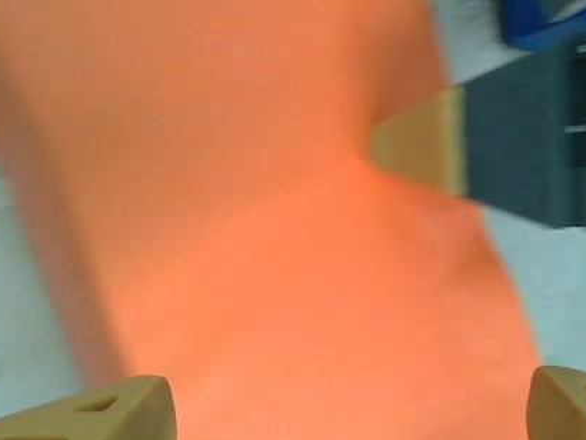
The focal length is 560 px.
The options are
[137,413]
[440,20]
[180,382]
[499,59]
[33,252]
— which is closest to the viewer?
[137,413]

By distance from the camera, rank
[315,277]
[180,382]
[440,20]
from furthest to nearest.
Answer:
[440,20] → [315,277] → [180,382]

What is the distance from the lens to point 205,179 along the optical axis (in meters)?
0.159

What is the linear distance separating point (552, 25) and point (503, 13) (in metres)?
0.035

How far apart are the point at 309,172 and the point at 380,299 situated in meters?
0.051

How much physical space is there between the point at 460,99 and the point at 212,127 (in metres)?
0.081

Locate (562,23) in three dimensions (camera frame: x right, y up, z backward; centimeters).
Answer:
(17.2, 12.5, -33.4)

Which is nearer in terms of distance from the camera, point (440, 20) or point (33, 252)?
point (33, 252)

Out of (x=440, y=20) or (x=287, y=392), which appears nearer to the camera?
(x=287, y=392)

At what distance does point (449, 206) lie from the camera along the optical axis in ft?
0.694

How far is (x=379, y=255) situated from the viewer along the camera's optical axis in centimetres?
19.3

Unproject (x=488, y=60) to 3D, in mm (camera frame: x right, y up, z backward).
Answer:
(129, 105, -354)

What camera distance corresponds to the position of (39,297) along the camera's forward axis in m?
0.199

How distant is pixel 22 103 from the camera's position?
138mm

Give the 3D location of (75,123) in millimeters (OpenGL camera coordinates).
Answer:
(-53, 24, -141)

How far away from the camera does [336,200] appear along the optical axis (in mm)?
186

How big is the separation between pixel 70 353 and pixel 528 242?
0.289 meters

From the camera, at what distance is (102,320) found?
14.7cm

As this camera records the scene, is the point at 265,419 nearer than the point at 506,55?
Yes

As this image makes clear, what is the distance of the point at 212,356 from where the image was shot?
0.517ft

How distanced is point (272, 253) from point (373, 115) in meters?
0.065

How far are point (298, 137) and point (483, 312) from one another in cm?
10.1

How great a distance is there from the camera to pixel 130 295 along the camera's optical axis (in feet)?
0.479
